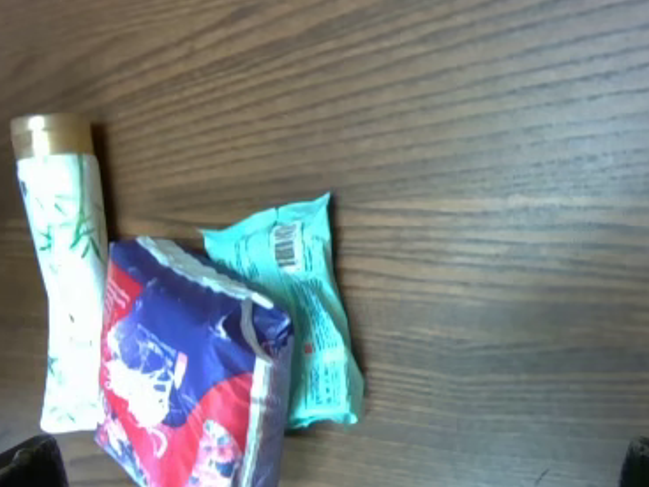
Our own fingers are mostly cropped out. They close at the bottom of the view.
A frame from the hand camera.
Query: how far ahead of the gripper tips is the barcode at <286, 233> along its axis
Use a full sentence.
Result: Projected onto the approach axis, the distance from the fingertips to the barcode at <286, 233> comes to 214mm.
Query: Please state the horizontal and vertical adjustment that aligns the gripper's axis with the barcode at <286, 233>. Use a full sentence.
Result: To center the barcode at <286, 233> on the tool axis, the gripper moves 29mm left and 45mm down.
